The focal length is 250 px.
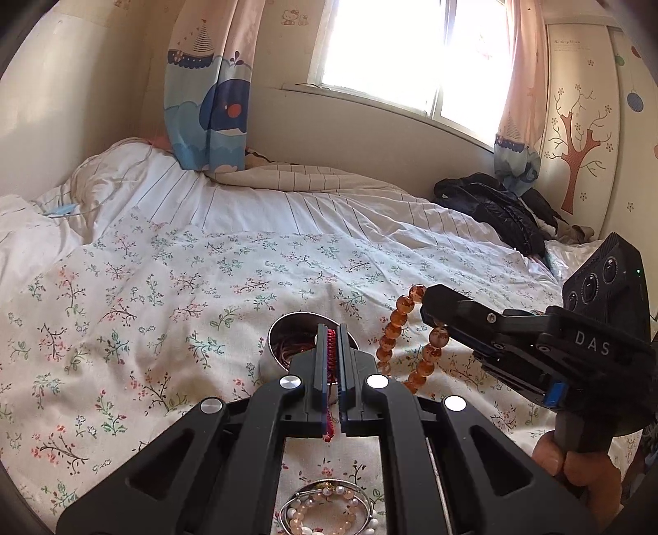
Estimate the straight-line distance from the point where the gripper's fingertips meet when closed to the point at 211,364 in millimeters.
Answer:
155

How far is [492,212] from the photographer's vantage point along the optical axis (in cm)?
84.0

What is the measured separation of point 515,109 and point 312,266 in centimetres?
140.4

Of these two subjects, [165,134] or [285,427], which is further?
[165,134]

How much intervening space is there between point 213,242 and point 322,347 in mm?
442

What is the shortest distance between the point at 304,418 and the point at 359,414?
1.7 centimetres

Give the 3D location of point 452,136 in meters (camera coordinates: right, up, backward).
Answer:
(0.651, 0.683, -1.068)

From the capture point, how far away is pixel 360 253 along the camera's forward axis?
53.2 centimetres

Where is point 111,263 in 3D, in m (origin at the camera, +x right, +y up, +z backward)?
(-0.384, 0.008, -0.331)

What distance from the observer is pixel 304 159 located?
3.345ft

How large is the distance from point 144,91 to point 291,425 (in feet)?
4.44

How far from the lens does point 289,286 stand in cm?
38.0

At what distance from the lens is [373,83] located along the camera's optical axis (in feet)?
3.42

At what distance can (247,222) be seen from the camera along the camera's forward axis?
24.19 inches

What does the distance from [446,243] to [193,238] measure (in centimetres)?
66.8

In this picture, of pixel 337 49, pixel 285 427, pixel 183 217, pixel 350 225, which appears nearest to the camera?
pixel 285 427

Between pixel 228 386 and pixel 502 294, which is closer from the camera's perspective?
pixel 228 386

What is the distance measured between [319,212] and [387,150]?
610 mm

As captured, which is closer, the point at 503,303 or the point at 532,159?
the point at 503,303

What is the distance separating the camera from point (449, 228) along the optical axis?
0.80m

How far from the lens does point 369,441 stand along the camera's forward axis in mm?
197

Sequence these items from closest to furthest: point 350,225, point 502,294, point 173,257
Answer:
point 173,257 → point 502,294 → point 350,225

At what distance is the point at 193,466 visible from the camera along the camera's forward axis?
4.1 centimetres

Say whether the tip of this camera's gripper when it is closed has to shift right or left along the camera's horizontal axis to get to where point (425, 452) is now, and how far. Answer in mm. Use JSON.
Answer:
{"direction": "right", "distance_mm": 25}

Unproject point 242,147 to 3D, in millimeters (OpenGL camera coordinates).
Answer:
(-311, 440, -821)

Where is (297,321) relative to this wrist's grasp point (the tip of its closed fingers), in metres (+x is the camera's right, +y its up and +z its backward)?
(-0.033, -0.025, -0.151)

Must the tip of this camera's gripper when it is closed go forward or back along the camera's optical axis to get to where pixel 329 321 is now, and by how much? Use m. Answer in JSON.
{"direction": "forward", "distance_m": 0.159}
